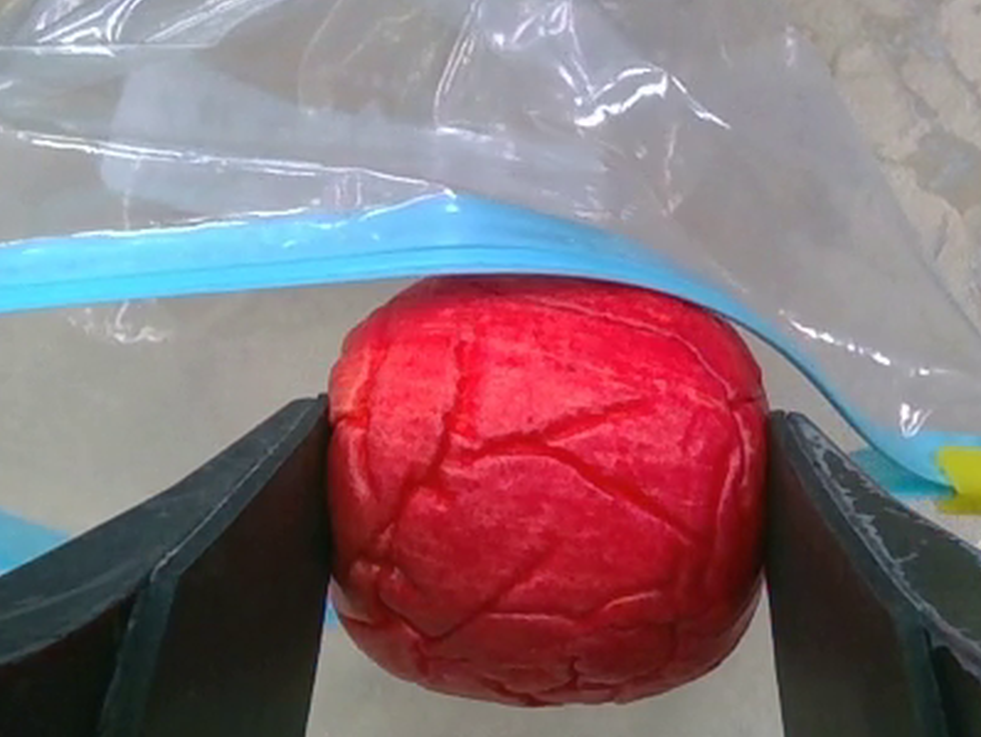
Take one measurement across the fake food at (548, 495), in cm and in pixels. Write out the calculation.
Physical size ≈ 5.3 cm
Opposite edges: (548, 279), (548, 706)
Apparent size = 706 − 279 = 427 px
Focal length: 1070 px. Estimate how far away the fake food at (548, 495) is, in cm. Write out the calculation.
Distance = focal length × physical size ÷ apparent size = 1070 × 5.3 ÷ 427 = 13.3 cm
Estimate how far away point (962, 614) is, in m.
0.078
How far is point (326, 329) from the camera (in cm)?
27.8
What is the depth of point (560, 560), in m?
0.122
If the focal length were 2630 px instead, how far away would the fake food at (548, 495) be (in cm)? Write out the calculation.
Distance = focal length × physical size ÷ apparent size = 2630 × 5.3 ÷ 427 = 32.6 cm
